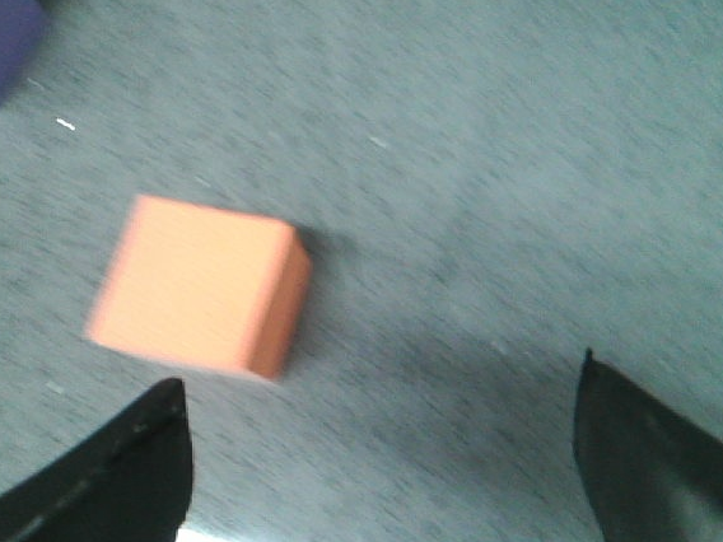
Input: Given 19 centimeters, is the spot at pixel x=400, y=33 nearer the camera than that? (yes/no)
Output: no
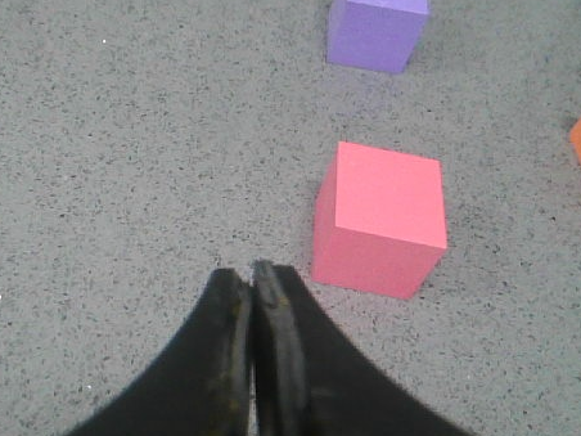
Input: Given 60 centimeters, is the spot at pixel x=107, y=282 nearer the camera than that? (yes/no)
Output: yes
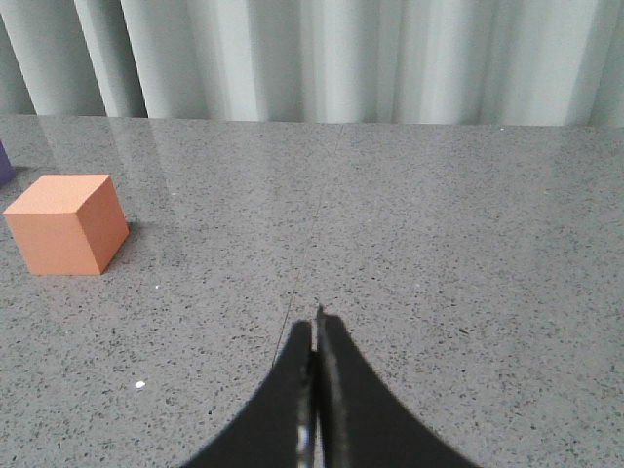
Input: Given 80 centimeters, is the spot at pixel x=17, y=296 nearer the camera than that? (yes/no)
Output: yes
